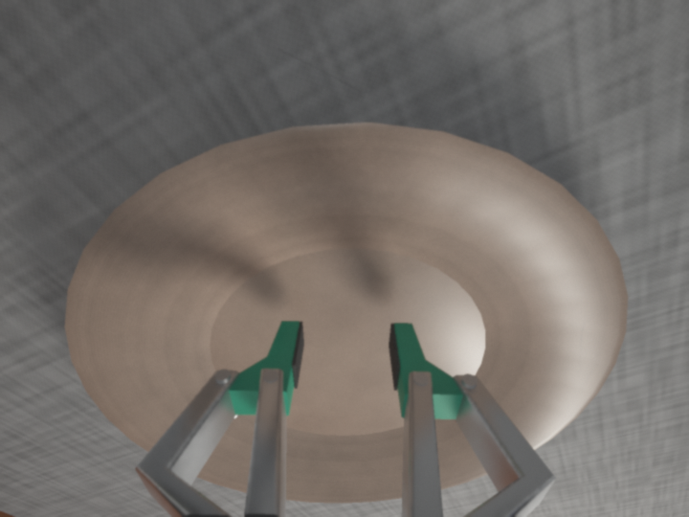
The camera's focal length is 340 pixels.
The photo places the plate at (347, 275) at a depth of 13.1 centimeters.
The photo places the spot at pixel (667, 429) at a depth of 20.6 centimeters.
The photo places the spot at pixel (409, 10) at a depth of 8.9 centimeters.
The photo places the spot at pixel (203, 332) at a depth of 14.5 centimeters.
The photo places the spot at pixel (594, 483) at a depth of 24.4 centimeters.
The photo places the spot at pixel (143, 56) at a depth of 9.3 centimeters.
